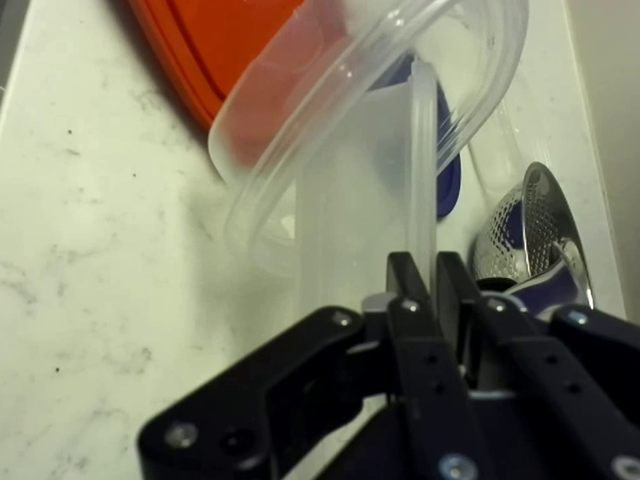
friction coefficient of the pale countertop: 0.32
Query: What's the distance from my viewpoint to the spot at [256, 269]? Measure in inches. Answer in JSON.
Result: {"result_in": 11.0}
Query: Which is the closer of the two, the spot at [192, 452] or the spot at [189, 342]? Answer in JSON.
Result: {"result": "spot at [192, 452]"}
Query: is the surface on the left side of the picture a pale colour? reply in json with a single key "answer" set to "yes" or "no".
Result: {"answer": "yes"}
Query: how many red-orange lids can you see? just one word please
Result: one
Query: depth of the spot at [223, 312] relative to the lunch box located at [351, 214], how much more
Measure in inches. Answer in JSON.
Result: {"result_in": 2.6}
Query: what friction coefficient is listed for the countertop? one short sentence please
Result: the countertop's friction coefficient is 0.32.
Query: The worktop located at [87, 300] or the red lid located at [207, 53], farther from camera? Answer in JSON.
Result: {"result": "red lid"}
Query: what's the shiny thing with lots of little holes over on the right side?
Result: a metal strainer
